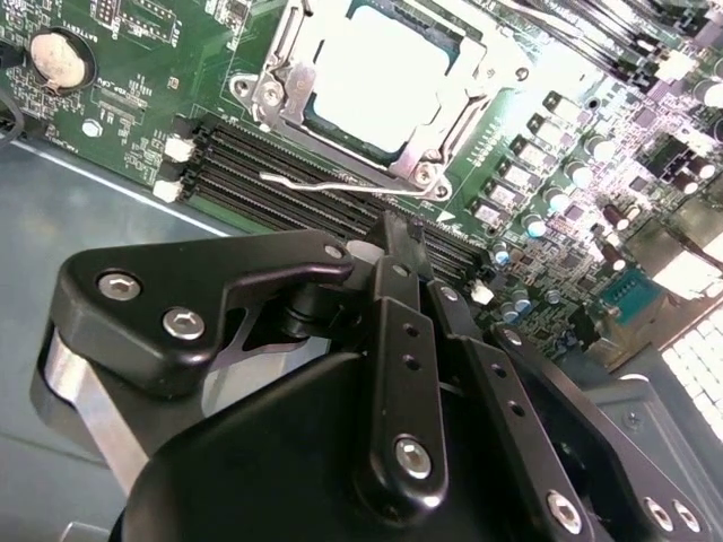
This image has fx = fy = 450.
Operator: What distance separates the green circuit board at <137, 113> from the camera? I need it in millimetres. Just the number.
Robot: 186
Operator: Find the depth of pixel <79, 363>. I need it in millimetres. Just the number.
Robot: 70
Operator: Let me check the distance from the cpu cover at <288, 68> to pixel <682, 160>. I need it in millimetres. Just the number.
Robot: 159
Operator: Verify: the cpu cover at <288, 68> has smaller depth from the camera than pixel <38, 328>. True or false?
Robot: false
